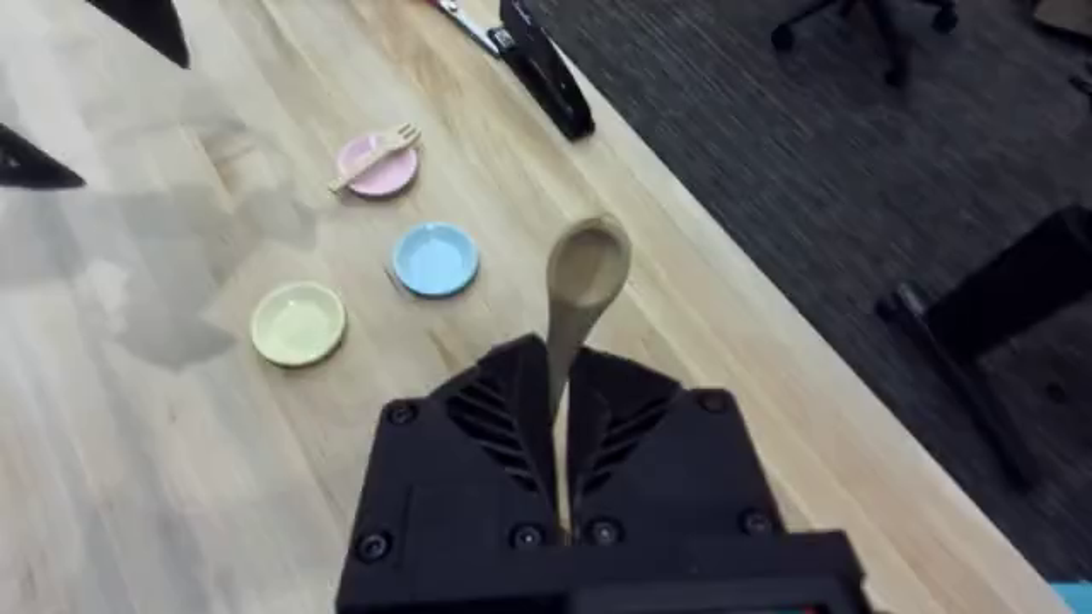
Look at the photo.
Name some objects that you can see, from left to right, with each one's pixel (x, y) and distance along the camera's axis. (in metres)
1. yellow green plate: [299, 323]; 0.558 m
2. wooden fork: [389, 142]; 0.646 m
3. pink plate: [391, 174]; 0.636 m
4. blue plate: [430, 260]; 0.598 m
5. black stapler: [519, 41]; 0.692 m

